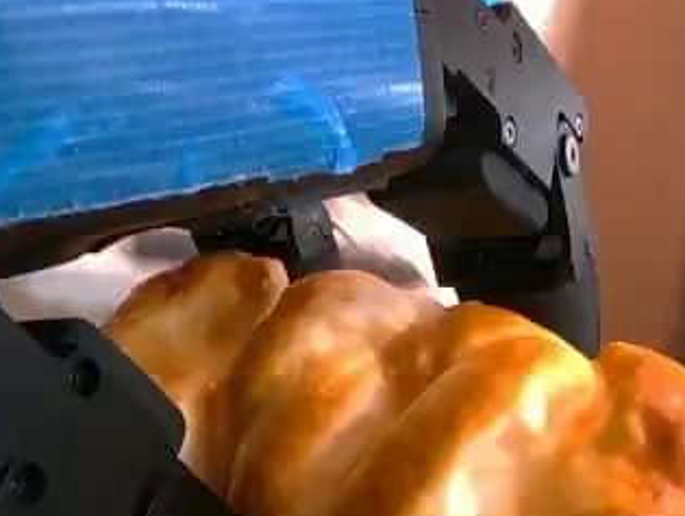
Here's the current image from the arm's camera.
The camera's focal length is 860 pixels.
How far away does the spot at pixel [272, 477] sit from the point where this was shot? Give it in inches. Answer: 4 in
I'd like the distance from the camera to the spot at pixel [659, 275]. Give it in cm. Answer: 385 cm
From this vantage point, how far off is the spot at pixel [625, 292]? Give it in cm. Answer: 391 cm
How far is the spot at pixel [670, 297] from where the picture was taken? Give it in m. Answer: 3.83 m
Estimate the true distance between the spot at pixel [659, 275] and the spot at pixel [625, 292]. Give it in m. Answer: 0.18 m
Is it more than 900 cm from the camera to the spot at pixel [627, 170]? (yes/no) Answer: no
